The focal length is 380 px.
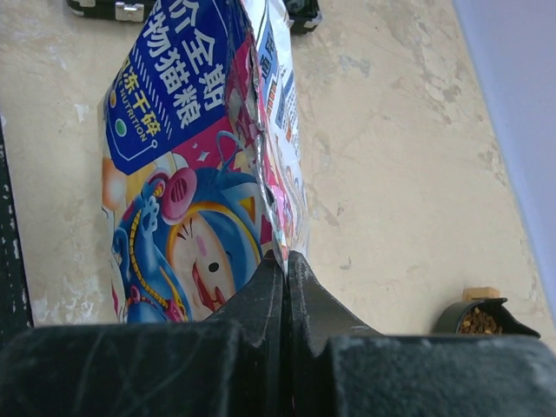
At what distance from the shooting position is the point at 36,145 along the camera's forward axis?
0.37 m

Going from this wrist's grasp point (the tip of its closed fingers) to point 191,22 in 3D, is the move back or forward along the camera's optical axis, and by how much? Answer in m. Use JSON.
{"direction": "forward", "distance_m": 0.052}

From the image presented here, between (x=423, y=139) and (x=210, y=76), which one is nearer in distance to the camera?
(x=210, y=76)

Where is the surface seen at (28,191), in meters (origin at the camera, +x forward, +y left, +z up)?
(0.361, 0.235, 0.016)

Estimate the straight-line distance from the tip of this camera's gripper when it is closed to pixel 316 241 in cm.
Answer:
32.1

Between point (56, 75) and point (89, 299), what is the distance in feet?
0.76

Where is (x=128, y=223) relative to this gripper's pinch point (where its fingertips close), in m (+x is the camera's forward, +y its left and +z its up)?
(0.111, 0.105, 0.018)

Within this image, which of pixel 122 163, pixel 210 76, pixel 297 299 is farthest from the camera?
pixel 122 163

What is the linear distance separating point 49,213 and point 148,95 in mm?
206

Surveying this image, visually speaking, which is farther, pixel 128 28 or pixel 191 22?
pixel 128 28

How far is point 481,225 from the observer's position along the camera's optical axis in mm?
586

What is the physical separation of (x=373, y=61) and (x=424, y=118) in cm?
12.0

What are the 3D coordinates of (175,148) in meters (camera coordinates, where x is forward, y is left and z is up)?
(0.222, 0.060, 0.035)

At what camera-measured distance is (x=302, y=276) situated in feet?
0.36

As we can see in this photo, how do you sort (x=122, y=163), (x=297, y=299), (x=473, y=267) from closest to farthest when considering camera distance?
(x=297, y=299) < (x=122, y=163) < (x=473, y=267)

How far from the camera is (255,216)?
0.17m

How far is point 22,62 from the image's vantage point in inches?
15.08

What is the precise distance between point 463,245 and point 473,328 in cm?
12.9

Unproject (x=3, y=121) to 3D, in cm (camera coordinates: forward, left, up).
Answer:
(36.5, 26.2, 8.3)

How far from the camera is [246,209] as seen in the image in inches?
7.00

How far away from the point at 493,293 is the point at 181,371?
0.56 meters

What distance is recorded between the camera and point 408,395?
0.03 meters

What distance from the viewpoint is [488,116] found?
2.138ft

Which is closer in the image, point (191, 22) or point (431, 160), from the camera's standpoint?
point (191, 22)

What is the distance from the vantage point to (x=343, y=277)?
18.47 inches

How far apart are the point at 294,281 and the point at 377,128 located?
48.0 centimetres

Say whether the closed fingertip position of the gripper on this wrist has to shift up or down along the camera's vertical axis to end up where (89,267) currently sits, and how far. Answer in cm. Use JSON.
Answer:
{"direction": "down", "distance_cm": 2.8}
